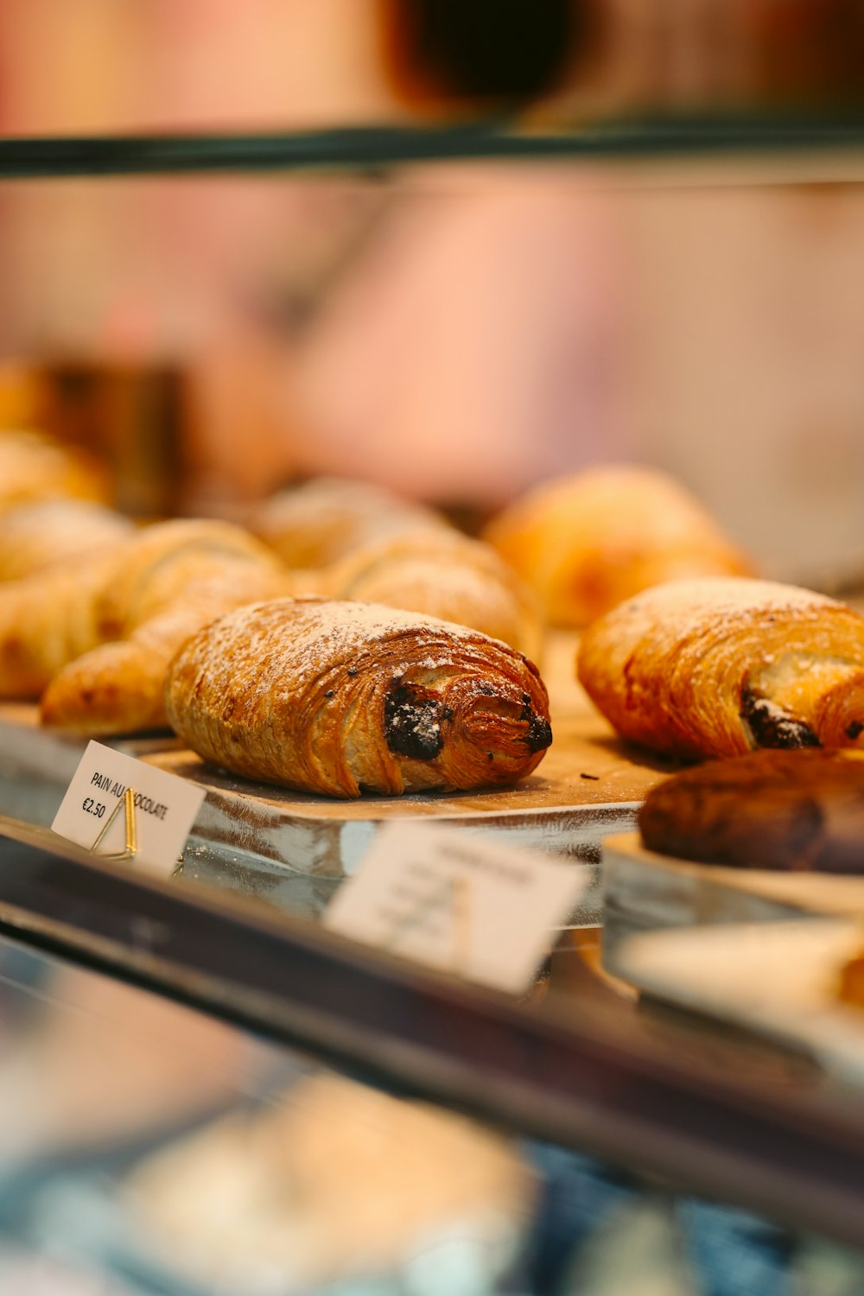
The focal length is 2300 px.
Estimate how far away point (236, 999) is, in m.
0.56
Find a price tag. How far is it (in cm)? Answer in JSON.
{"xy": [456, 904], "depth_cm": 55.8}
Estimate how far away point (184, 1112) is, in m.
0.61
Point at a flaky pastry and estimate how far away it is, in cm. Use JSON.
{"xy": [358, 700], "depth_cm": 72.2}
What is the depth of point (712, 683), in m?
0.75
